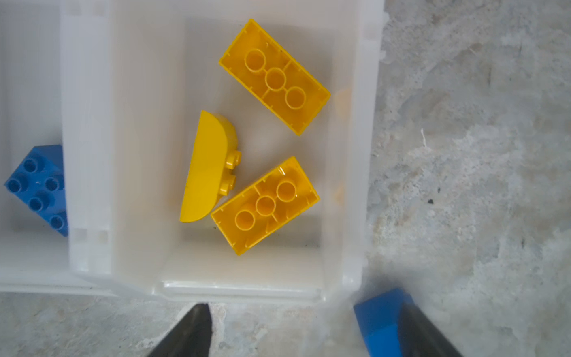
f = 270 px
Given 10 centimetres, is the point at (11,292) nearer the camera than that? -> nope
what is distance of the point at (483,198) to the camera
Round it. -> around 19 centimetres
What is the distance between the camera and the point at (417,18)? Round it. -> around 18 centimetres
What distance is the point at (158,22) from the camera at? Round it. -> around 15 centimetres
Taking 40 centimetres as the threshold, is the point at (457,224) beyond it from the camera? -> nope
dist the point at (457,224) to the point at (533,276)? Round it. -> around 7 centimetres
